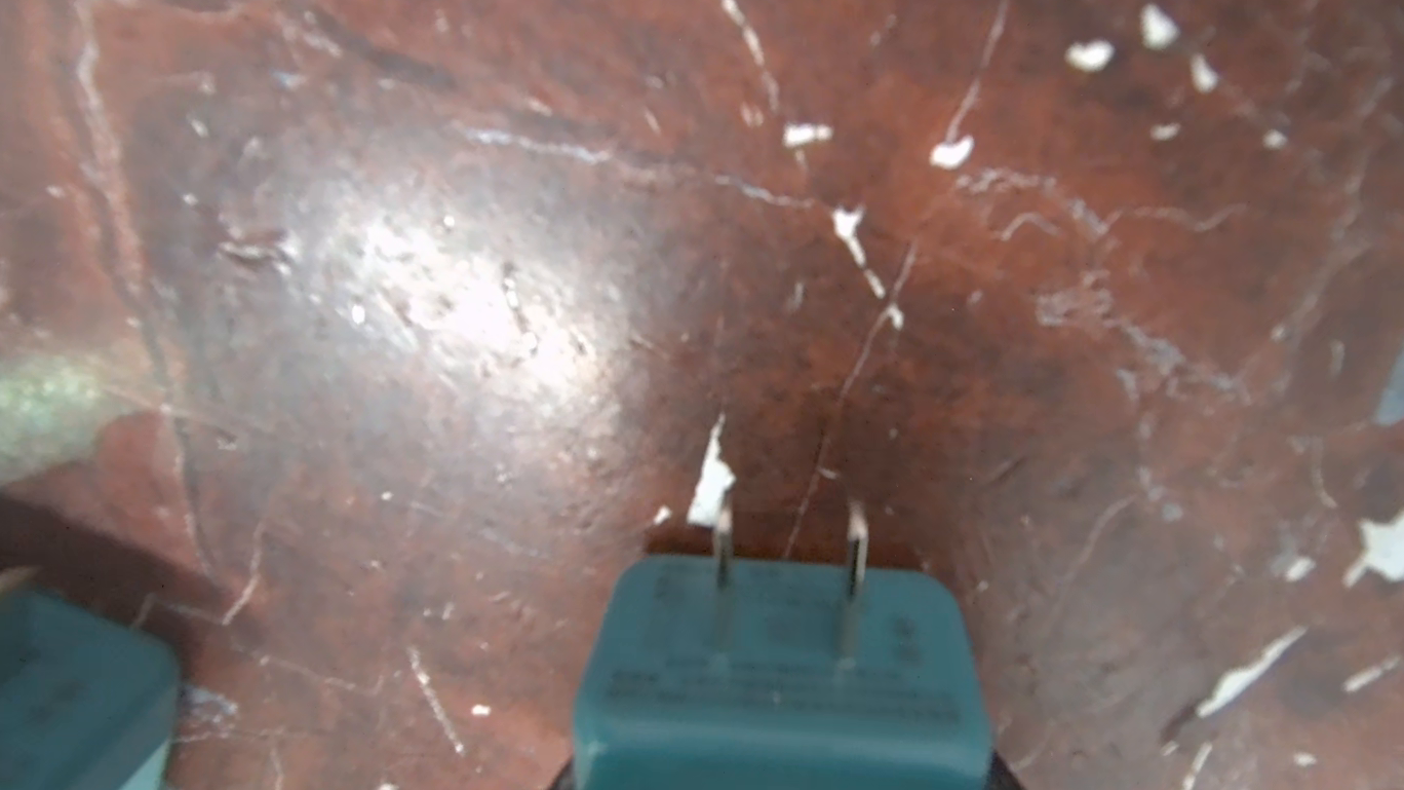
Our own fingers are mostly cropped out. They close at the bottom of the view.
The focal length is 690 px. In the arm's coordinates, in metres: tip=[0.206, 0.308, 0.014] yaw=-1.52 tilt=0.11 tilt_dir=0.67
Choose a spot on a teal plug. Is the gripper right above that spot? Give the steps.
Teal plug: at (776, 697)
Spot straight below the gripper: (767, 777)
Gap right in the picture ≈ 0.003 m
Gap up in the picture ≈ 0.030 m
Picture right, in the arm's axes = (cos(yaw), sin(yaw)) = (cos(-1.52), sin(-1.52)) = (0.051, -0.999)
Picture up, in the arm's axes = (-sin(yaw), cos(yaw)) = (0.999, 0.051)
Move = gap right * picture right + gap up * picture up = 0.003 * (0.051, -0.999) + 0.030 * (0.999, 0.051) = (0.030, -0.001) m
Target = tip + move = (0.206, 0.308) + (0.030, -0.001) = (0.236, 0.307) m
Length of the move = sqrt(0.030^2 + (-0.001)^2) = 0.030 m
Lined up (within 0.02 m)? 0.030 >= 0.02, so no
